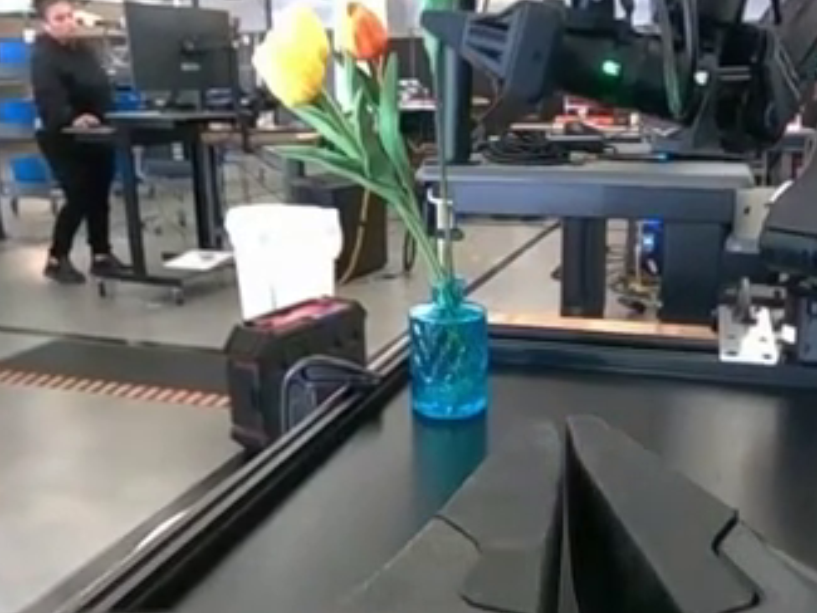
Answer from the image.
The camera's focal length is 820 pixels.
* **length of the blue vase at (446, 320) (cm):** 10.7
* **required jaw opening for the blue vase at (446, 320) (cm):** 6.0
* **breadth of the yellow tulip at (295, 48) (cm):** 4.3
